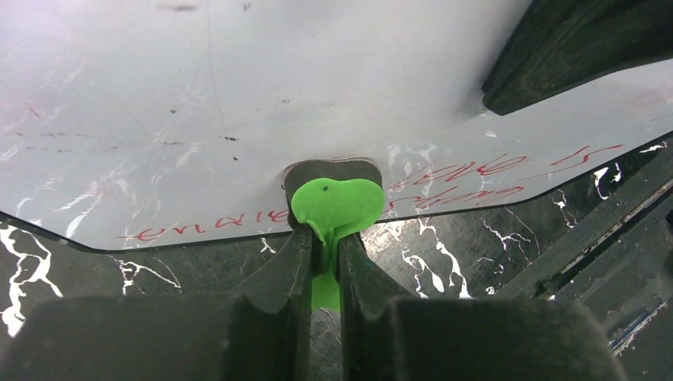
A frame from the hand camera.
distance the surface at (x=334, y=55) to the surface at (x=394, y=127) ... 1.6 inches
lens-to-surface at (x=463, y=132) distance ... 5.0 inches
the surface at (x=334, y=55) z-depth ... 3.3 inches
